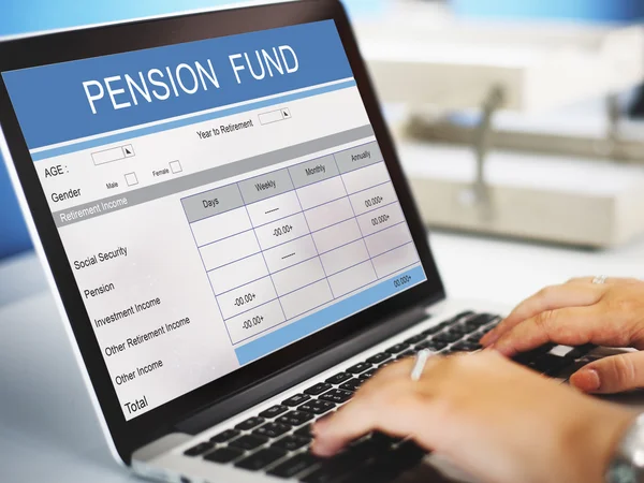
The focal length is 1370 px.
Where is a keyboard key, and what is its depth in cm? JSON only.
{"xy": [261, 458], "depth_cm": 67.7}
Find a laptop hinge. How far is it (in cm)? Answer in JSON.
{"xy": [299, 371], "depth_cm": 77.2}
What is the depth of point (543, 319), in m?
0.797
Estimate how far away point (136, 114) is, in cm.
75.3
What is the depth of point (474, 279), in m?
1.000
